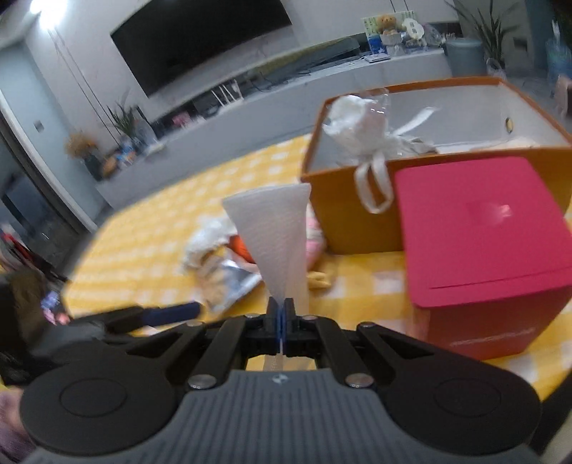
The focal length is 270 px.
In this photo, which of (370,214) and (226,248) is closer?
(370,214)

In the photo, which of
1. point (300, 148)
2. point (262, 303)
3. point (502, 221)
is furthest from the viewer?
point (300, 148)

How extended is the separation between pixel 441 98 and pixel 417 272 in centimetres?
33.2

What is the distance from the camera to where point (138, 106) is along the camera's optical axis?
6.026ft

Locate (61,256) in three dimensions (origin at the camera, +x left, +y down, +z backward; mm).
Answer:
(2349, 165, -2116)

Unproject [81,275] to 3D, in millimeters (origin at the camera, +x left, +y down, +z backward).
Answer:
(590, 100, -619)

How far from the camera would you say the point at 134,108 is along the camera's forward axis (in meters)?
1.844

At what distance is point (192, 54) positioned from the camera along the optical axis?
4.766 feet

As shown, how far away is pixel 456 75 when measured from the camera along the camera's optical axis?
3.654 feet

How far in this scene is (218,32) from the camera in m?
1.335

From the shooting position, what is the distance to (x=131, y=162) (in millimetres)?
2005

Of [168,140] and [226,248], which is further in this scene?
[168,140]

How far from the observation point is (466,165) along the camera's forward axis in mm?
163

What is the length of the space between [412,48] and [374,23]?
298mm

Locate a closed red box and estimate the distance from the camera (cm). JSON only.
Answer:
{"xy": [479, 243], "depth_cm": 12.1}

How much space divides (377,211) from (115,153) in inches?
106.58

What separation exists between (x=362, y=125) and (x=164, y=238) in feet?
1.516

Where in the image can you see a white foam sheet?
[277,236]

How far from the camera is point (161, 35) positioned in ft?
4.325
